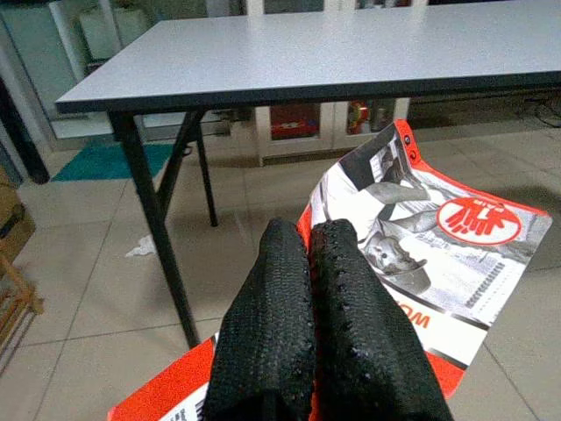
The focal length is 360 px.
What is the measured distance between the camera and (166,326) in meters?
0.956

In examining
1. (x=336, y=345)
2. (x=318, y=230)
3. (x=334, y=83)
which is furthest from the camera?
(x=334, y=83)

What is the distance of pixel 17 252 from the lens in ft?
4.002

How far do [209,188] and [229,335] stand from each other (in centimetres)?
117.3

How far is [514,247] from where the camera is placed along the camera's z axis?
12.5 cm

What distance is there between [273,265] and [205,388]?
0.042m

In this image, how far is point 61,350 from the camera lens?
904 mm

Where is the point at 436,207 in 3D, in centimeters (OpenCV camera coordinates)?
(6.0, 0.0, 13.7)

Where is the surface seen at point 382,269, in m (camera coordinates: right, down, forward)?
(0.035, 0.022, 0.120)

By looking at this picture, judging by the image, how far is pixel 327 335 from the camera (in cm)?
6.2

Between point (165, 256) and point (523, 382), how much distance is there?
0.837 meters

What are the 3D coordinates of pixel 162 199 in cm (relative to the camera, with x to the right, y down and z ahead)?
(-23.1, -1.3, 69.8)

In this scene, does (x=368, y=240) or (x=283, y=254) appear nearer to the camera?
(x=283, y=254)

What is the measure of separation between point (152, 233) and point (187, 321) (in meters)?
0.229

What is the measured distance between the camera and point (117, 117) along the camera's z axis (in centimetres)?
49.4

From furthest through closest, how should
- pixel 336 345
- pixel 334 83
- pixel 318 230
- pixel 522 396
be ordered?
pixel 522 396 > pixel 334 83 > pixel 318 230 > pixel 336 345

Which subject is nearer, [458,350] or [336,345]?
[336,345]

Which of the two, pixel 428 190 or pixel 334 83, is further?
pixel 334 83

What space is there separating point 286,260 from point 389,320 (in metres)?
0.022

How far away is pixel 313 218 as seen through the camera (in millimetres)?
110

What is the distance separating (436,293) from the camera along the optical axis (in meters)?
0.113

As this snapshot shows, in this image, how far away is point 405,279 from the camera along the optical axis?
118mm

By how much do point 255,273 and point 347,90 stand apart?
442 mm
